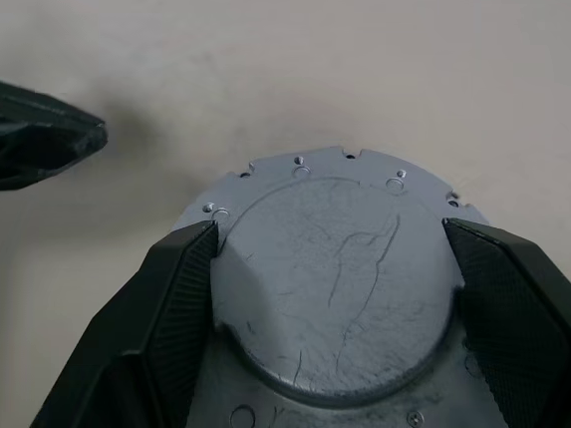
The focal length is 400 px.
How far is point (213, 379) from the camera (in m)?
0.078
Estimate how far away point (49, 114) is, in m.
0.112
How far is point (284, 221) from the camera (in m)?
0.098
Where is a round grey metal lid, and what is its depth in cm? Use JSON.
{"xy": [337, 273], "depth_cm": 8.9}
